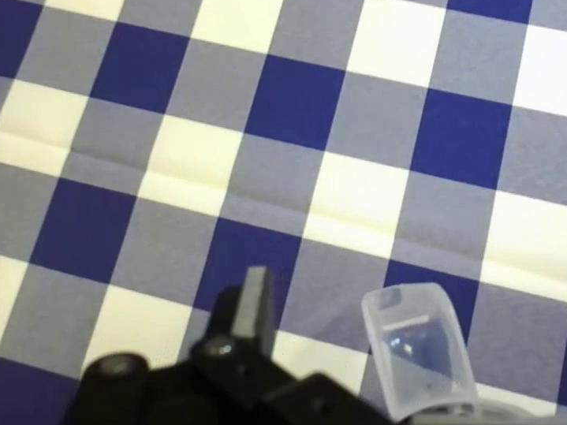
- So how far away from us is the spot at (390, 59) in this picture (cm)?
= 28.0
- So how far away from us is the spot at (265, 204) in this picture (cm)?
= 26.9
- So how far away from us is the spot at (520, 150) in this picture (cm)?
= 26.1
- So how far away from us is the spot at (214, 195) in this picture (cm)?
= 27.4
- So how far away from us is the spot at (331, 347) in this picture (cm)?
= 25.0
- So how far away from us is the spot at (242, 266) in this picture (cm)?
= 26.4
